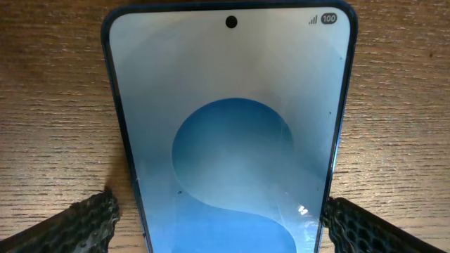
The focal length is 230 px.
[request] Would you say the phone seen at (228,71) is less than 7.6 centimetres from the gripper's fingertips?
a: Yes
b: No
[reply] a
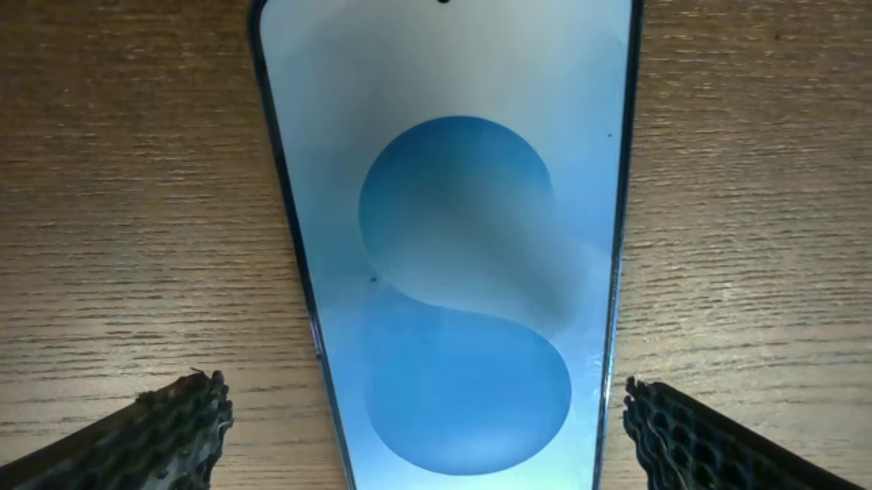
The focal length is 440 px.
[request] Would you say the phone seen at (450,102) is less than 10 centimetres from the gripper's fingertips?
a: No
b: Yes
[reply] b
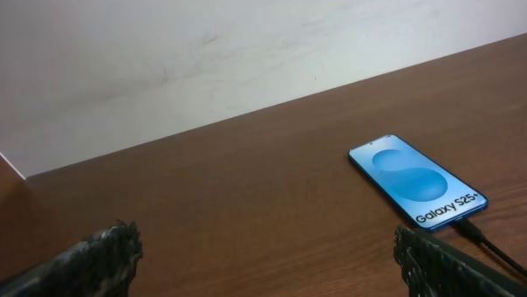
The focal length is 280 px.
[request] Would you say the phone seen at (434,197) is less than 50 centimetres from the gripper's fingertips?
a: Yes
b: No
[reply] a
